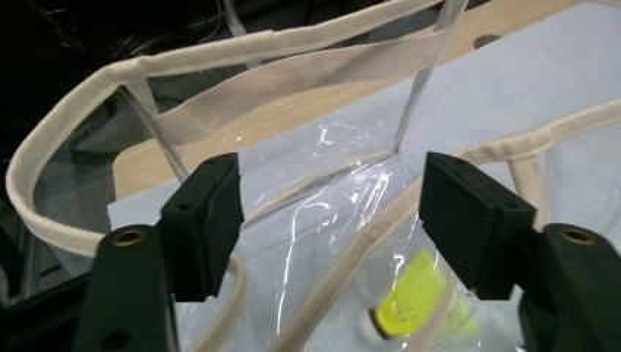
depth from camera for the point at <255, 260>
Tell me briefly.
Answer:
The point at <255, 260> is at a depth of 11.9 inches.
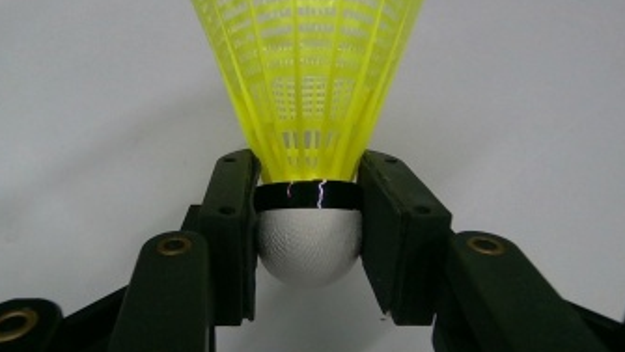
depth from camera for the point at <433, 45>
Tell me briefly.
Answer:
The point at <433, 45> is at a depth of 7.4 inches.
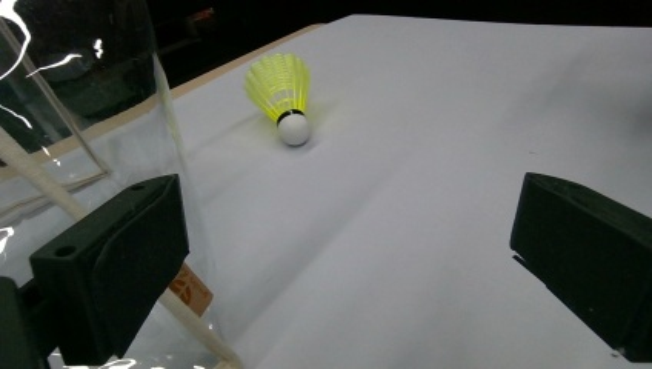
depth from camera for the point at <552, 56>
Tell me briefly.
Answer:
The point at <552, 56> is at a depth of 14.1 inches.
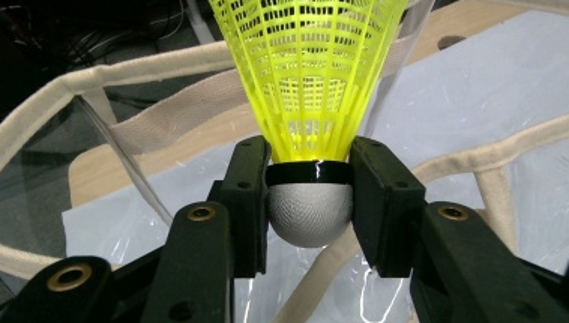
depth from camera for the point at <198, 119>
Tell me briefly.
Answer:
The point at <198, 119> is at a depth of 7.9 inches.
